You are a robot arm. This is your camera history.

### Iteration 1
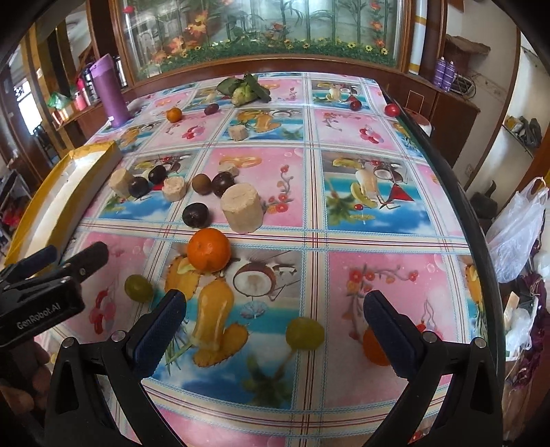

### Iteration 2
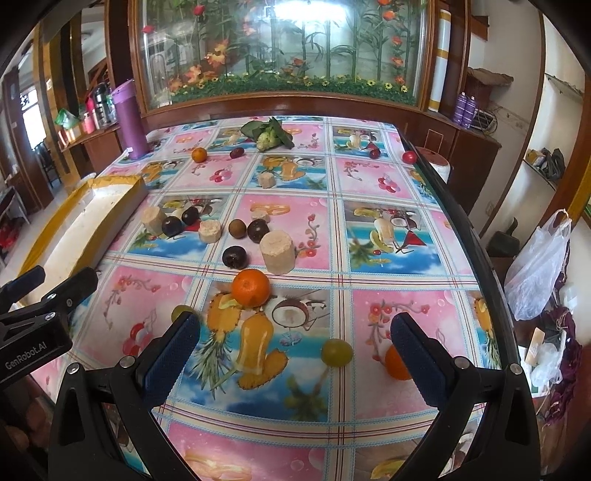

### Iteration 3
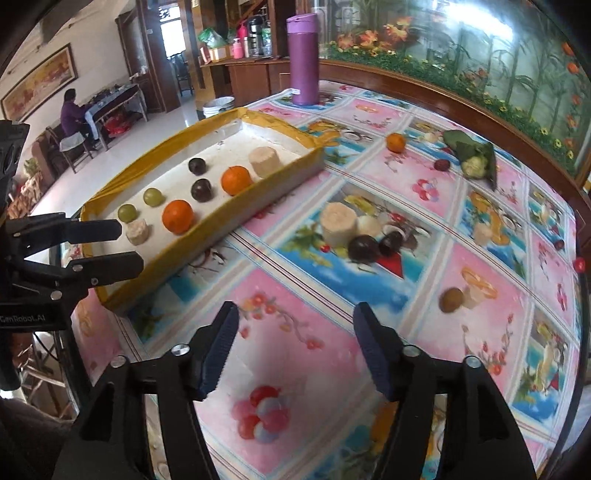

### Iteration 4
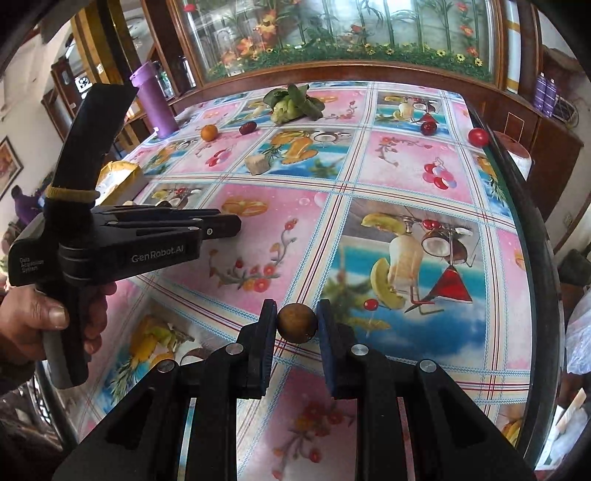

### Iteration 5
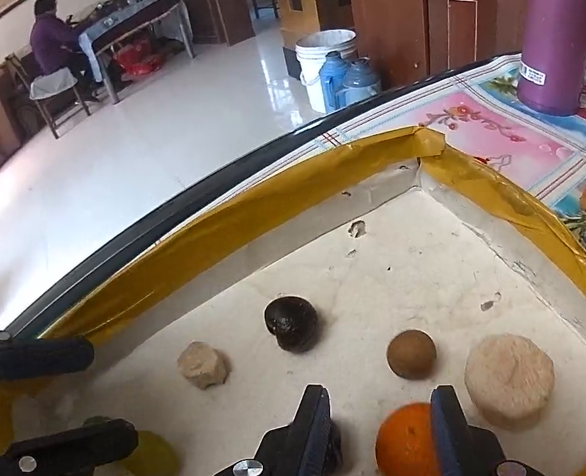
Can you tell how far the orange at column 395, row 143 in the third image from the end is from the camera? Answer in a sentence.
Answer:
The depth is 0.287m.
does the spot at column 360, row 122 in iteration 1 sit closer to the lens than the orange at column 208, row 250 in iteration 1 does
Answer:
no
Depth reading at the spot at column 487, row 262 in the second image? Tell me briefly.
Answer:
Approximately 0.227m.
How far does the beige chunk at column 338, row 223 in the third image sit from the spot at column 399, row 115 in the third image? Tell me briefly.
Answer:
Looks like 0.375m.
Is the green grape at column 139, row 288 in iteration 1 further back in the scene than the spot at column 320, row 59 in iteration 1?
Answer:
no
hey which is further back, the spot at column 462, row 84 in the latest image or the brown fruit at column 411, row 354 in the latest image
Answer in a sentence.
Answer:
I think the spot at column 462, row 84 in the latest image.
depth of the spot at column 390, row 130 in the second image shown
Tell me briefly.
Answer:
0.489m from the camera.
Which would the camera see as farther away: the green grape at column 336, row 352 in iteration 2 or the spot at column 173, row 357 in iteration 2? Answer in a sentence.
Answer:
That would be the green grape at column 336, row 352 in iteration 2.
